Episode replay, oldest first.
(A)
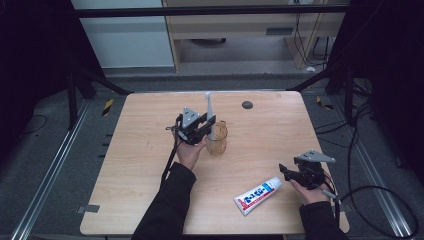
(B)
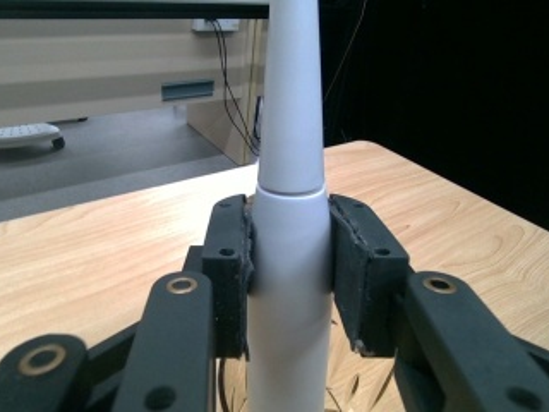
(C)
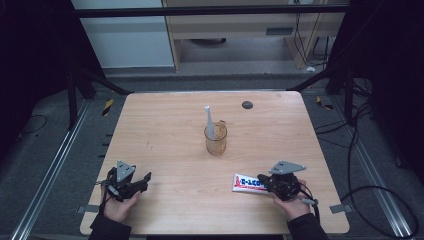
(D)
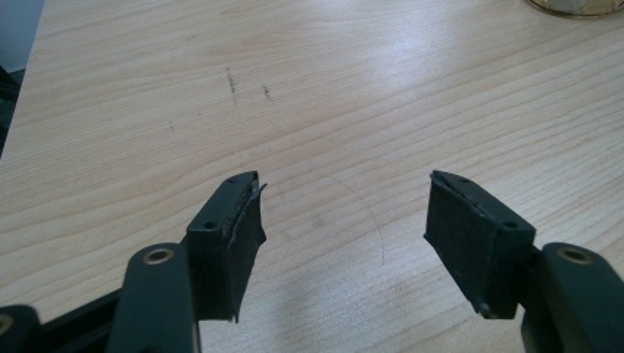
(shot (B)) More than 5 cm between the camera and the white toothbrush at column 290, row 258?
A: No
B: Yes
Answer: B
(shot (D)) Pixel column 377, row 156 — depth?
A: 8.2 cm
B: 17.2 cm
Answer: B
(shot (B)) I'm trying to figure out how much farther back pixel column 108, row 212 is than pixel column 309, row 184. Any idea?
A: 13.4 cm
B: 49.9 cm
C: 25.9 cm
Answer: C
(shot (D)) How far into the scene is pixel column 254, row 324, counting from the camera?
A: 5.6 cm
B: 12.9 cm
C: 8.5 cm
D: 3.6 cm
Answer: B
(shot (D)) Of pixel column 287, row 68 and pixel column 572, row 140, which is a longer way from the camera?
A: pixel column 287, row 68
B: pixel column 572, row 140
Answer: A
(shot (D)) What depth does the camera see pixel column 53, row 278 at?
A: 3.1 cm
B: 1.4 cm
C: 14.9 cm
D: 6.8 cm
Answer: C
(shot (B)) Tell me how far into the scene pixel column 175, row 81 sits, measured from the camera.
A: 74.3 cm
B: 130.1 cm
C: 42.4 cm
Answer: B
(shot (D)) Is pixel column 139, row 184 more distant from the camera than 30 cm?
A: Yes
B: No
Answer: B
